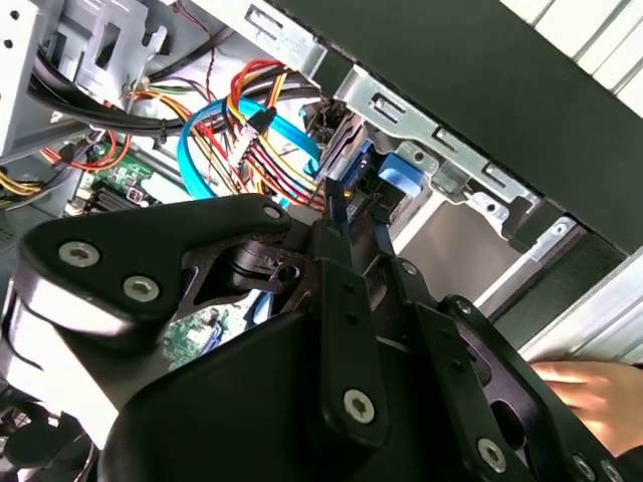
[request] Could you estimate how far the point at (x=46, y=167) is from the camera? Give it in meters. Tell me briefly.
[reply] The z-distance from the camera to the point at (x=46, y=167) is 0.321 m.
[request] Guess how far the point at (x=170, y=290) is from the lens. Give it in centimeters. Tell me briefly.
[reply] The z-distance from the camera to the point at (x=170, y=290) is 7.1 cm.
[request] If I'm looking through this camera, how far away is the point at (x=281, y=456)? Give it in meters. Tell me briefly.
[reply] The z-distance from the camera to the point at (x=281, y=456) is 0.059 m.
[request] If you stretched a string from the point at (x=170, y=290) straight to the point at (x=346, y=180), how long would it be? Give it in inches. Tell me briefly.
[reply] A string stretched from the point at (x=170, y=290) to the point at (x=346, y=180) would measure 4.1 in.
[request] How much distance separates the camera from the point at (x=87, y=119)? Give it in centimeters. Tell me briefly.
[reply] Along the camera's viewing axis, the point at (x=87, y=119) is 21.6 cm out.
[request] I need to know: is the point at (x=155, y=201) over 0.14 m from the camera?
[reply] yep
